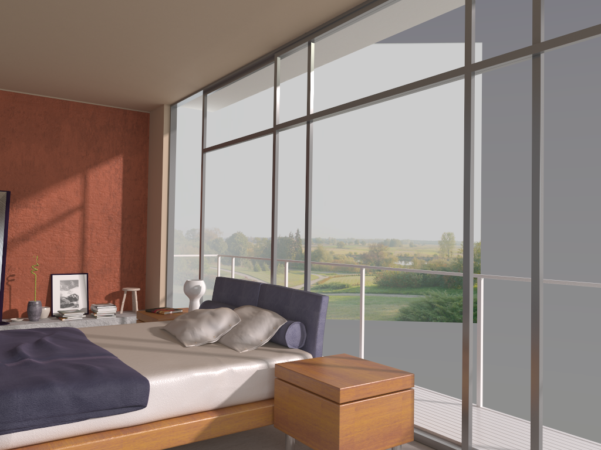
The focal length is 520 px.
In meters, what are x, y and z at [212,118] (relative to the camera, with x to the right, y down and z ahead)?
(-4.11, -5.02, 24.40)

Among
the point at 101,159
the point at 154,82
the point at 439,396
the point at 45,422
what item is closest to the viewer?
the point at 45,422

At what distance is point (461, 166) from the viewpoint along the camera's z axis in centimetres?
2350

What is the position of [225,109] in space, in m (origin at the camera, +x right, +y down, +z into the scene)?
(-3.50, -5.40, 24.37)

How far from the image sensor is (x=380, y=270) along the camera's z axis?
77.5 feet

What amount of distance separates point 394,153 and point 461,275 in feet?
66.2

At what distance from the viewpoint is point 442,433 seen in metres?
3.41

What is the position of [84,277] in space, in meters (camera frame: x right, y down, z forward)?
(-2.92, 0.71, 7.06)

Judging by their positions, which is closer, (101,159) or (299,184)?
(101,159)

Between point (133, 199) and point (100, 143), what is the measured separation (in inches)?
35.3

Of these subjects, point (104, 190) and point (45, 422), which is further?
point (104, 190)

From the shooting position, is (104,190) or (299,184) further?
(299,184)

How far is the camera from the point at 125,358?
325 centimetres

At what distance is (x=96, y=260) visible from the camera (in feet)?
23.5

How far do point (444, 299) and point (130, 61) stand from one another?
20397 millimetres

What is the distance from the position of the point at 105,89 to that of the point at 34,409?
4.91 meters

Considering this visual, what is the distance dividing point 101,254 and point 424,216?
18.4m

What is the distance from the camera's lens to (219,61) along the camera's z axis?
537cm

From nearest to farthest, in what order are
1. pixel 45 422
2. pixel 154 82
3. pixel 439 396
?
pixel 45 422 → pixel 439 396 → pixel 154 82

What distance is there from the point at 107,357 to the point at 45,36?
10.5 feet

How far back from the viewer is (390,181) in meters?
23.7

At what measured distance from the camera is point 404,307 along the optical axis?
23.5 metres

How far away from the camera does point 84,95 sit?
22.2 feet
